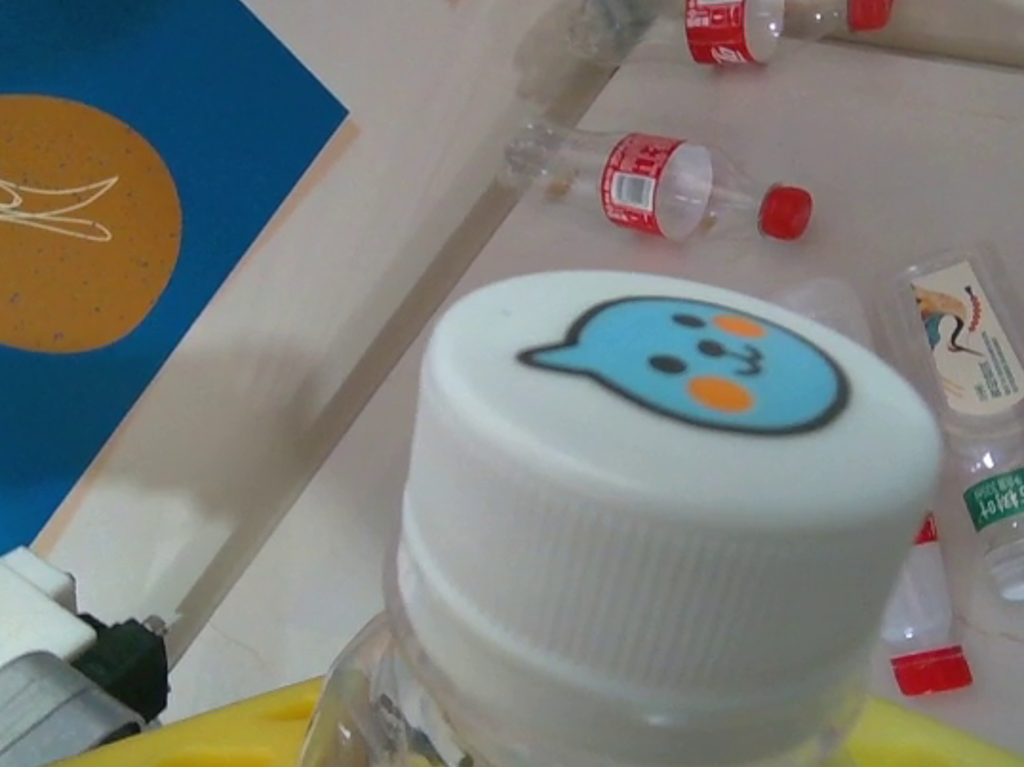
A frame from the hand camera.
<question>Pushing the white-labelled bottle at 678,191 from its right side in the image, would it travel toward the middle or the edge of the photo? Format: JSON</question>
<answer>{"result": "the middle"}</answer>
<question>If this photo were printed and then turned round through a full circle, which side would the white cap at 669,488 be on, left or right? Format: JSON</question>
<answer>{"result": "right"}</answer>
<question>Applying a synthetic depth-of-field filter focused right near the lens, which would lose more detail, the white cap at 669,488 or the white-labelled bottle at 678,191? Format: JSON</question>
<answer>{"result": "the white-labelled bottle"}</answer>
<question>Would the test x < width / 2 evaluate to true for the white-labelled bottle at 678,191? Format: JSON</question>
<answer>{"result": "no"}</answer>
